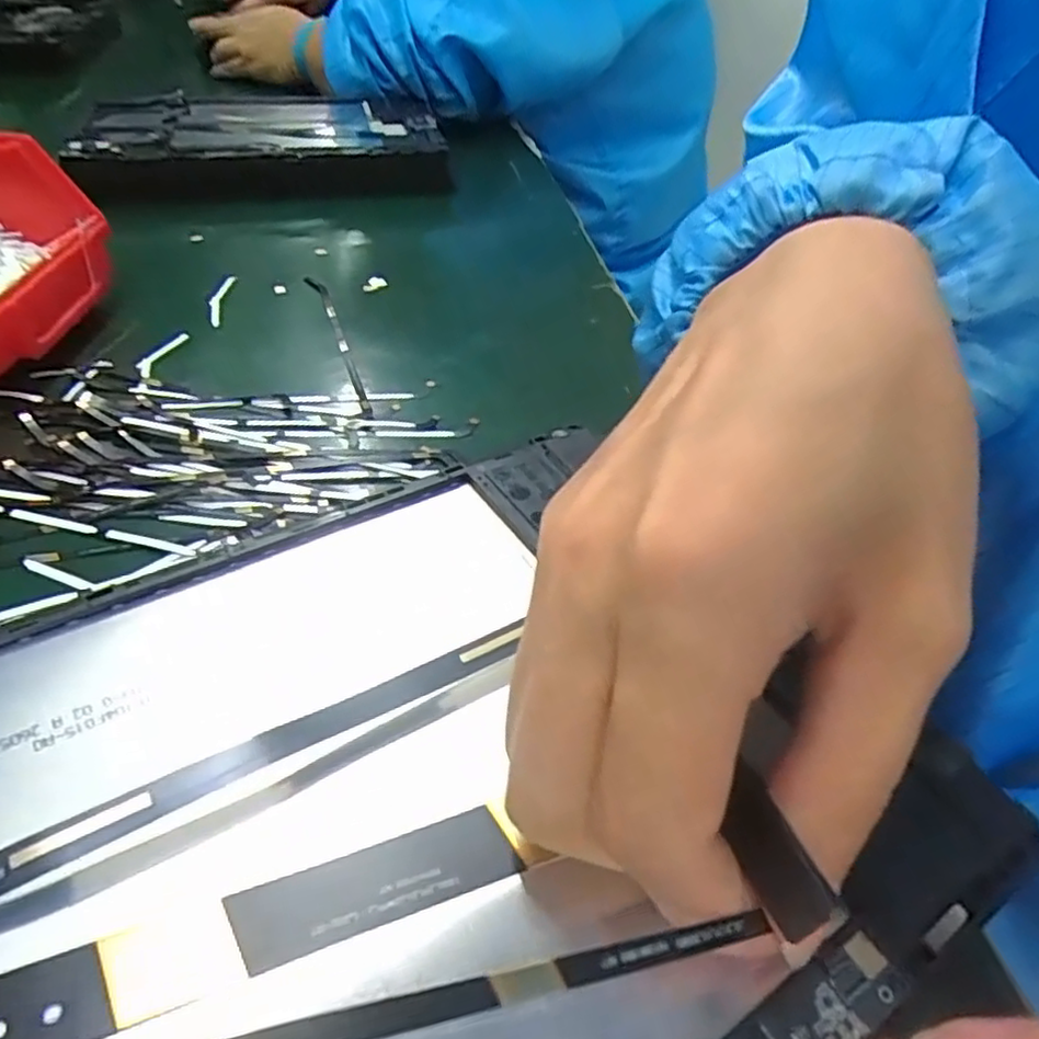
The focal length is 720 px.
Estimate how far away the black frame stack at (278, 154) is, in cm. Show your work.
Opposite edges: (57, 152), (447, 142)
True size ≈ 28.0 cm
Apparent size = √((447 − 57)² + (152 − 142)²) = 390 px
Depth = focal length × true size ÷ apparent size = 720 × 28.0 ÷ 390 = 51.7 cm
